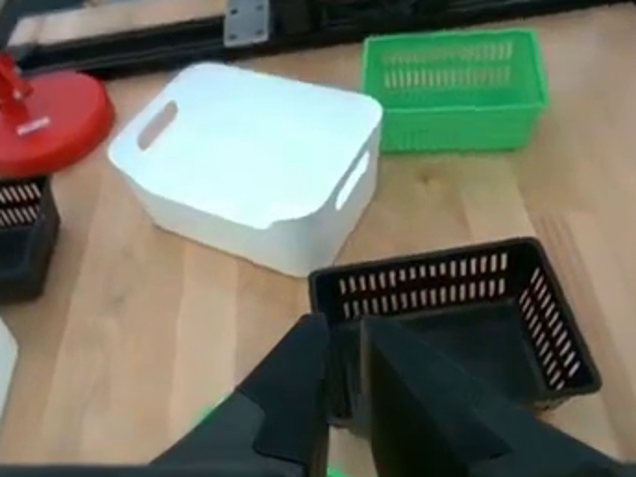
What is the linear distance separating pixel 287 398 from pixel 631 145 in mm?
537

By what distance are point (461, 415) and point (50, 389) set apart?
43.5 centimetres

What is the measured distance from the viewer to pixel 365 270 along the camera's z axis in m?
0.404

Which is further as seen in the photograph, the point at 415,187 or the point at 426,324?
the point at 415,187

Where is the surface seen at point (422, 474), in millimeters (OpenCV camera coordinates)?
(13, 29, 73)

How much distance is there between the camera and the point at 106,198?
0.558m

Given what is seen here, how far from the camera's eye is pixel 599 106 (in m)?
0.560

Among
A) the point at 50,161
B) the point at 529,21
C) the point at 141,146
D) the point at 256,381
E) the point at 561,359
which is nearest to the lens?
the point at 256,381

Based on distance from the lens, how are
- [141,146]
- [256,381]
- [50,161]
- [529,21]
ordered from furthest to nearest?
1. [529,21]
2. [50,161]
3. [141,146]
4. [256,381]

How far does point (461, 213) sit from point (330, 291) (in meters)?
0.151

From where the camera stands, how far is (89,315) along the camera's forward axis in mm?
474

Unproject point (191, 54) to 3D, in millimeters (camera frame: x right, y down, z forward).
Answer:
(-142, -206, 666)

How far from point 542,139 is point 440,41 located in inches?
5.11

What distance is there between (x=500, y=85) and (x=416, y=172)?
0.131 meters

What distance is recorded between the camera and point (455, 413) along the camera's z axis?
0.069 m

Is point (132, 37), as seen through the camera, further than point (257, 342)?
Yes

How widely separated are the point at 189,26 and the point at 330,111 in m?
0.306

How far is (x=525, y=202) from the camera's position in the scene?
49.8cm

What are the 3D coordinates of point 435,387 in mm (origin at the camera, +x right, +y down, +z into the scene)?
(15, 19, 77)

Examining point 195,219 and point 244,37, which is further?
point 244,37

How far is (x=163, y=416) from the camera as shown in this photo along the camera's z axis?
0.412 metres

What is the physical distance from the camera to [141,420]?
0.412 metres

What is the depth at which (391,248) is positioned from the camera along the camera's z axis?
1.584ft
